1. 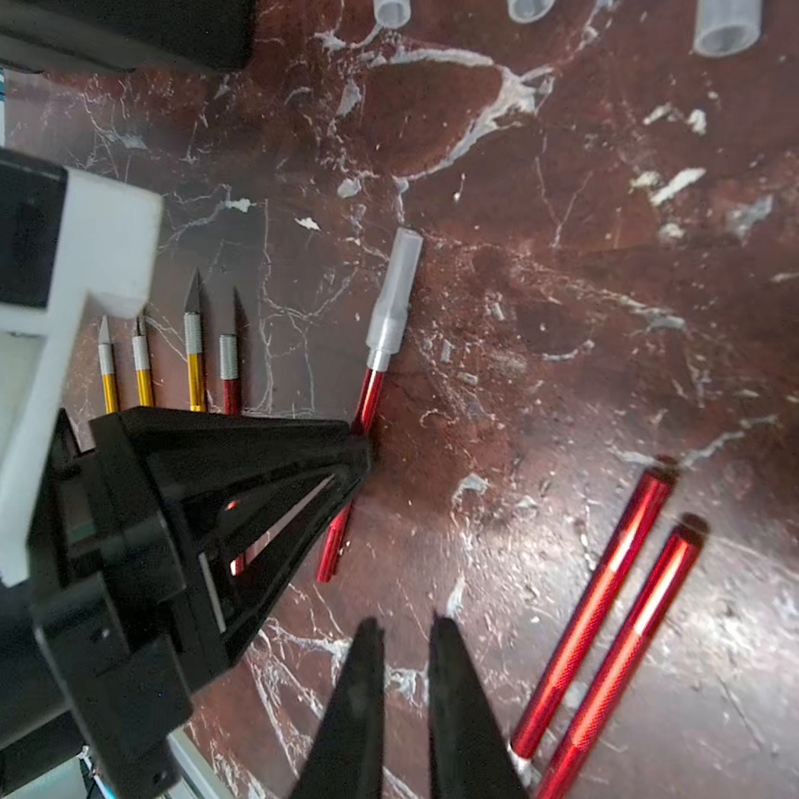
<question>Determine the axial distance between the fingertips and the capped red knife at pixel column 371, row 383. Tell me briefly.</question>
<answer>Approx. 0.107 metres.</answer>
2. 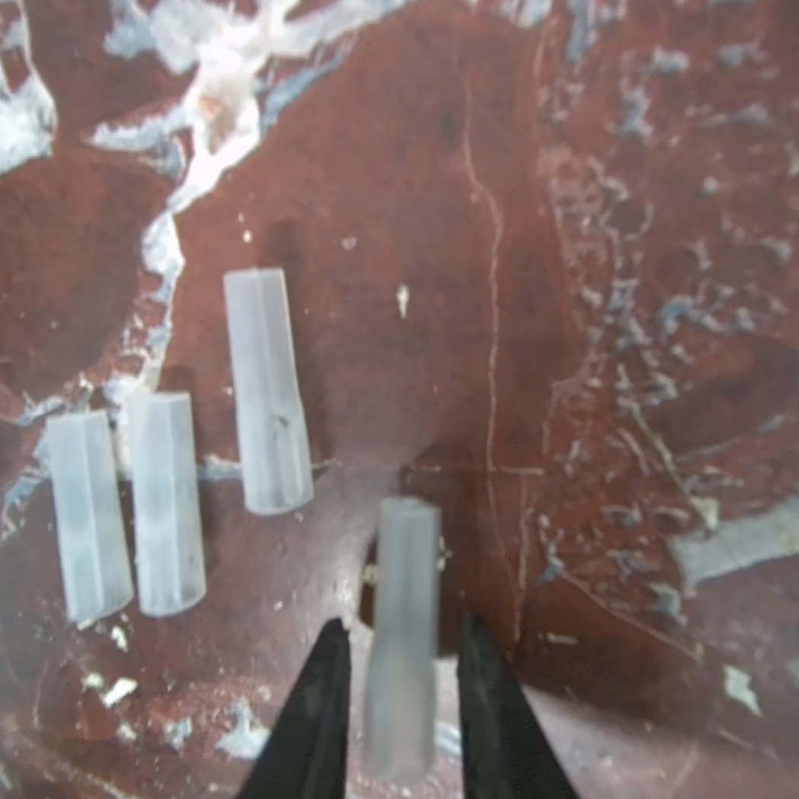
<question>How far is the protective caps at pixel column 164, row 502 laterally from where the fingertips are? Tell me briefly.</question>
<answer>Should be 0.048 metres left.</answer>
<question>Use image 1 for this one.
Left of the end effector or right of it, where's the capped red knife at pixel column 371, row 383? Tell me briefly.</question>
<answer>I'd say left.</answer>
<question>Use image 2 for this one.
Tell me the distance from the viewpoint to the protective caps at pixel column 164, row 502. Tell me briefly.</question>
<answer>I'd estimate 0.102 metres.</answer>
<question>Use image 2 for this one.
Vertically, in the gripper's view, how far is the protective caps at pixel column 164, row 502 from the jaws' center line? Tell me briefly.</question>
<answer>Should be 0.017 metres up.</answer>
